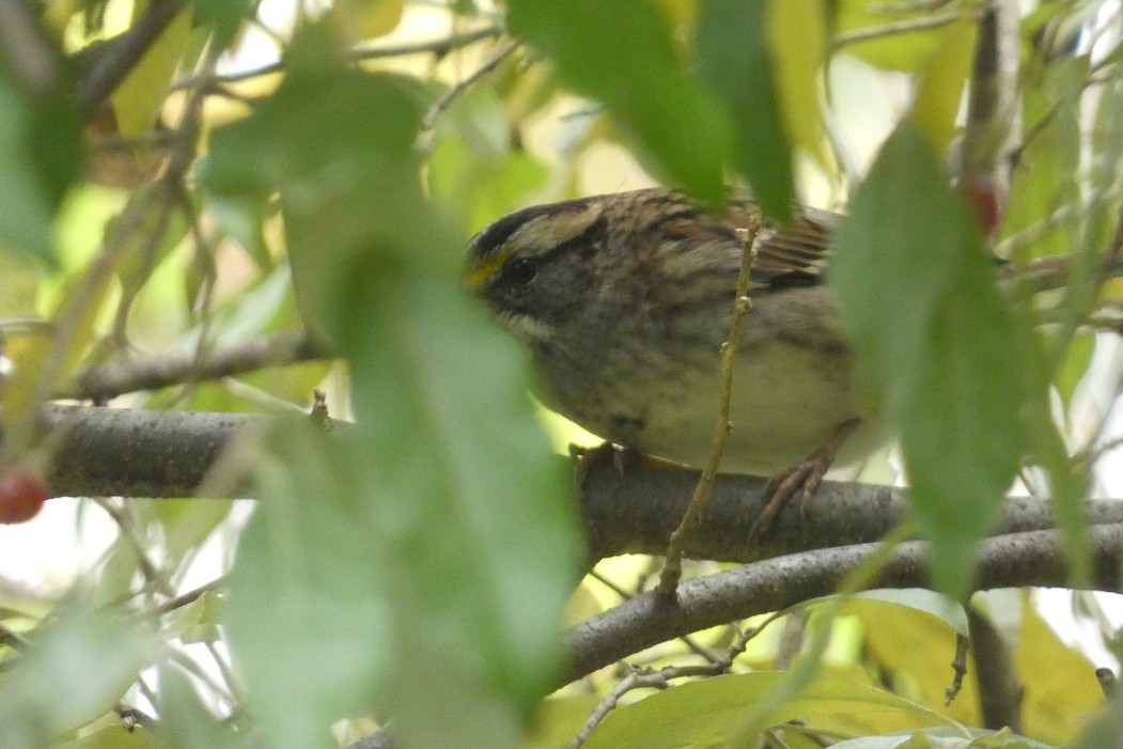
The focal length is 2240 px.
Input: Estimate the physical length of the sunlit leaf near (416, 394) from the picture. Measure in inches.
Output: Probably 2.9 inches.
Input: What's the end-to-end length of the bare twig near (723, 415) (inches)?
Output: I'd guess 2.3 inches.
